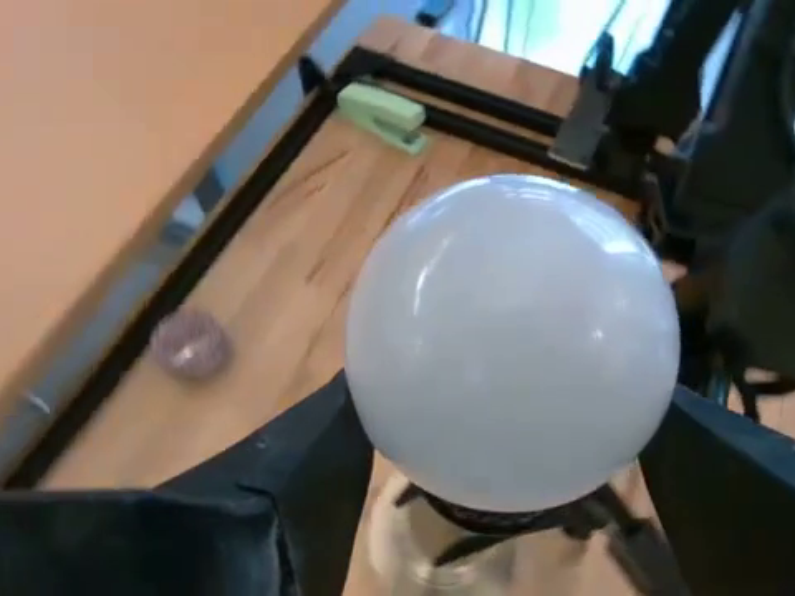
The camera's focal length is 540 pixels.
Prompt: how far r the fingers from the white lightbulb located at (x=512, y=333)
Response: Approx. 3.7 cm.

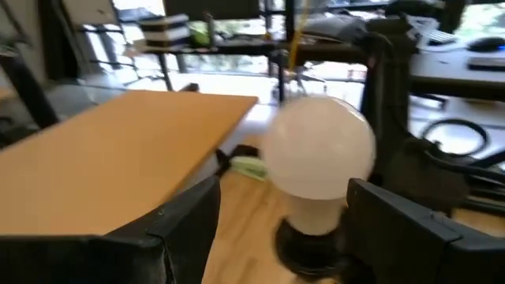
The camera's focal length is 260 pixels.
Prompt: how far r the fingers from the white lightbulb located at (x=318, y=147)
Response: Approx. 4.0 cm.

